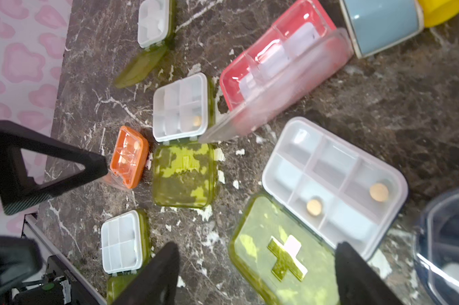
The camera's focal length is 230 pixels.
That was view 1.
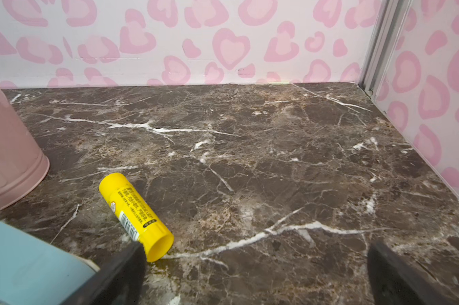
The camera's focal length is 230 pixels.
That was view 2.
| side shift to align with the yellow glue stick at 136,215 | Left 10.6 centimetres |
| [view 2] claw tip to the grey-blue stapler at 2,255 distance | 17.3 centimetres |
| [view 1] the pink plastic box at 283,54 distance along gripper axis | 15.1 centimetres |
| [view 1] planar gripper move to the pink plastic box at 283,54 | Right 2.5 centimetres, up 4.9 centimetres |
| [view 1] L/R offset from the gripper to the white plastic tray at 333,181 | Right 5.5 centimetres |
